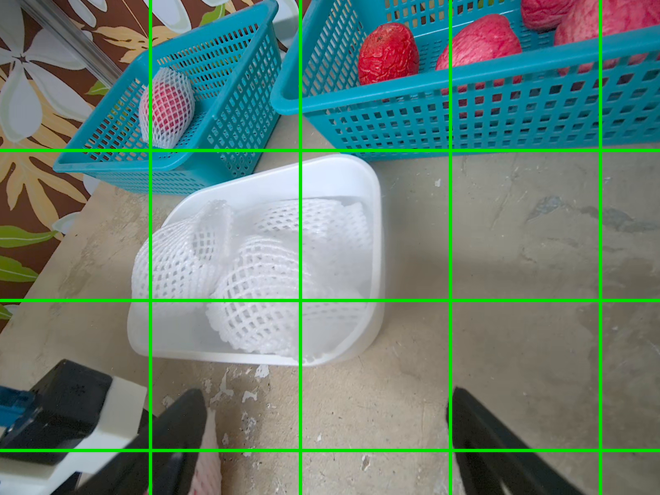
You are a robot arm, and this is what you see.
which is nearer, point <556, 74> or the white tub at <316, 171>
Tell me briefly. Looks like point <556, 74>.
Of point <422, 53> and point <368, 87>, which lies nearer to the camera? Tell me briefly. Point <368, 87> is closer.
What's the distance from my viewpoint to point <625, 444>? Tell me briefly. Maybe 15.5 cm.
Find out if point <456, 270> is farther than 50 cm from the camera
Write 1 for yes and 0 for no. 0
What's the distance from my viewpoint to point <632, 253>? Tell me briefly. Depth: 18.9 cm.
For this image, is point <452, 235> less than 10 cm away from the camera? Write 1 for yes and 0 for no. 0
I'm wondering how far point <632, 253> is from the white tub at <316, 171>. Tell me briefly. About 23.4 cm.
